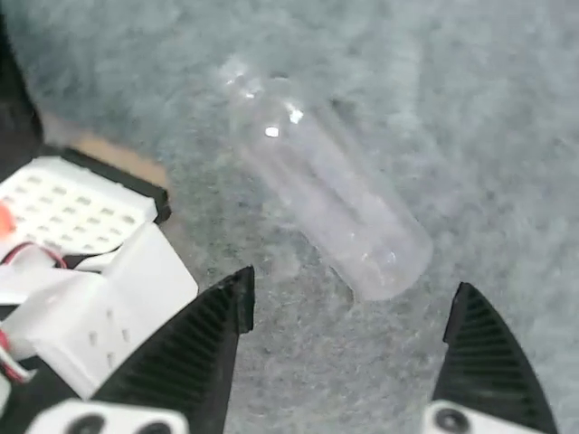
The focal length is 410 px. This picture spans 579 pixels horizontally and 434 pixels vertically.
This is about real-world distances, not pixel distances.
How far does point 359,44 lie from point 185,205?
4.37 inches

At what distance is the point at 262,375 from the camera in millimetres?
251

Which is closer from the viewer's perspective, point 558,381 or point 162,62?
point 162,62

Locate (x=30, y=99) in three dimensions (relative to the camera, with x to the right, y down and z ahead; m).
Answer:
(-0.123, -0.055, 0.187)

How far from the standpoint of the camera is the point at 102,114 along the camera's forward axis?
189 millimetres

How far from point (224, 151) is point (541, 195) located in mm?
154

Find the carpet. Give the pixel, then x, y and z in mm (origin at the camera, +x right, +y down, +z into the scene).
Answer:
[469, 108], at (76, -48, 181)

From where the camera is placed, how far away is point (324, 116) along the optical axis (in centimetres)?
18.4

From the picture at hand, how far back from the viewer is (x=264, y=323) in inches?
9.24

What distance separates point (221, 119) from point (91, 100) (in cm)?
5.9

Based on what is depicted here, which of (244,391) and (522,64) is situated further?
(244,391)

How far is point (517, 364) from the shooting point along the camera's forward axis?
0.291 ft

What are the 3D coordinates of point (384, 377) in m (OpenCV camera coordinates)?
(0.052, 0.097, 0.247)

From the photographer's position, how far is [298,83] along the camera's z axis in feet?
0.59

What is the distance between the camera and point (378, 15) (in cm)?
16.7

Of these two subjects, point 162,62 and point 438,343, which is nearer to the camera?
point 162,62

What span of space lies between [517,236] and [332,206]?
0.312 feet

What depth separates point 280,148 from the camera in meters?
0.19
